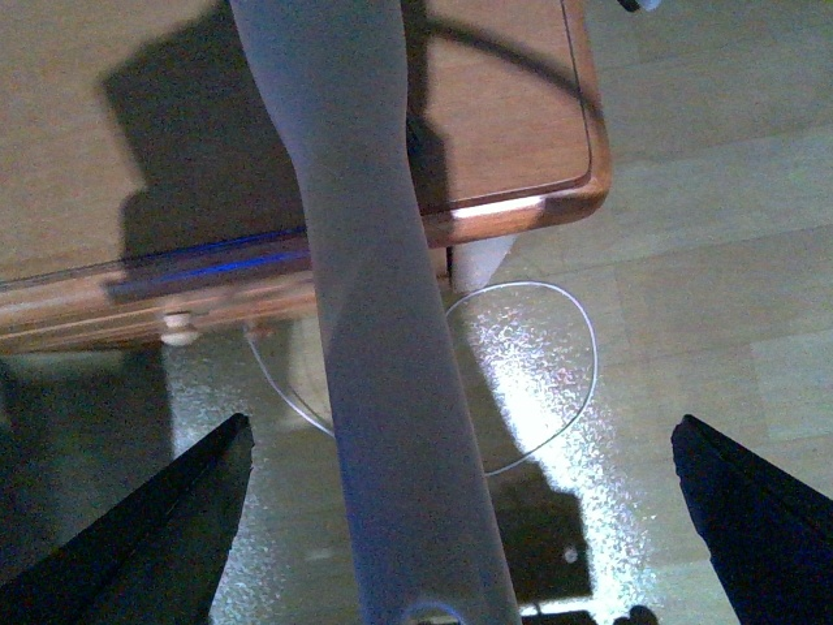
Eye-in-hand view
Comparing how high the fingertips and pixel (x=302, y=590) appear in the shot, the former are higher.
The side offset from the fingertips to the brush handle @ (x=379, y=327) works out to 14 mm to the left.
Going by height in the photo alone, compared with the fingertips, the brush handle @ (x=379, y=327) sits higher.
